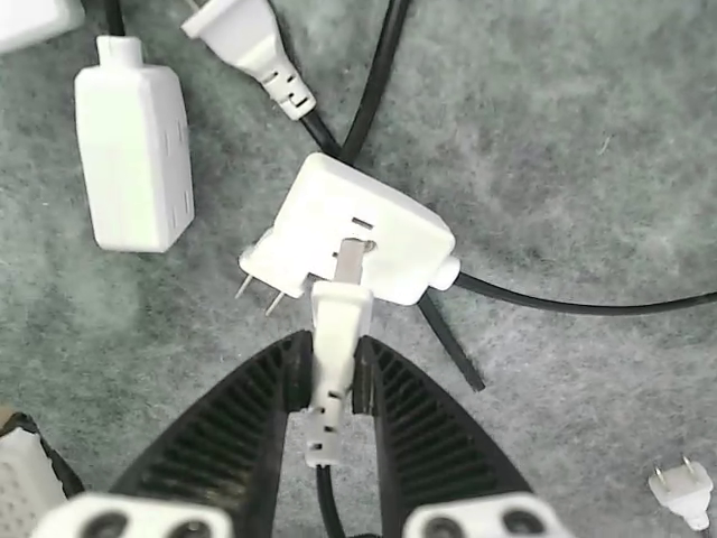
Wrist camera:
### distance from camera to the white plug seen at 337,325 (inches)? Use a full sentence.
Looking through the camera, the white plug seen at 337,325 is about 5.1 inches away.

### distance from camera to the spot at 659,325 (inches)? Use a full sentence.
Looking through the camera, the spot at 659,325 is about 7.6 inches away.

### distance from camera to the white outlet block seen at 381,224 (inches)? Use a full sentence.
Looking through the camera, the white outlet block seen at 381,224 is about 5.6 inches away.

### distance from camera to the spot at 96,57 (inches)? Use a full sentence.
Looking through the camera, the spot at 96,57 is about 5.8 inches away.

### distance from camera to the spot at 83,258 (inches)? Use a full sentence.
Looking through the camera, the spot at 83,258 is about 7.1 inches away.

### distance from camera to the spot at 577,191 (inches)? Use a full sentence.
Looking through the camera, the spot at 577,191 is about 6.5 inches away.

